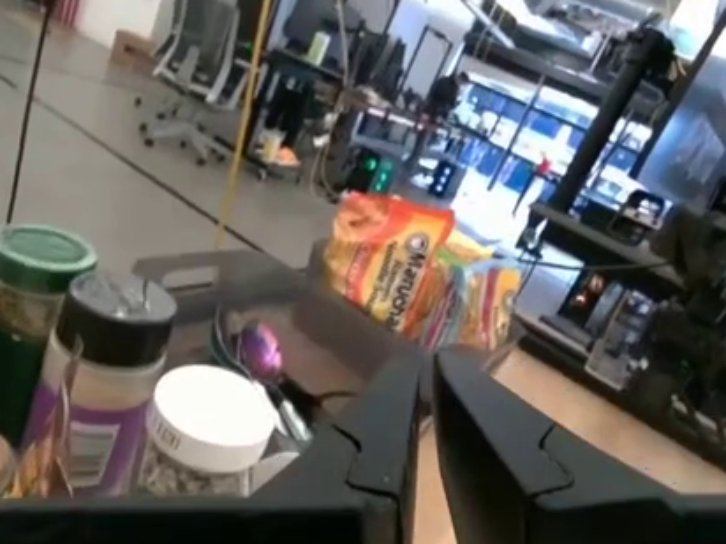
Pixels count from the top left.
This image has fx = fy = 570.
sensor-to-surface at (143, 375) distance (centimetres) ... 25
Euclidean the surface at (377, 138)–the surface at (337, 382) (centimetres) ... 444
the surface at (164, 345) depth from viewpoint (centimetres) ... 25
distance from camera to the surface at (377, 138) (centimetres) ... 474
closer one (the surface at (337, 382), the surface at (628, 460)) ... surface at (337, 382)
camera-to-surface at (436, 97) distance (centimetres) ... 465
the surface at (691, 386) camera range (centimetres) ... 70
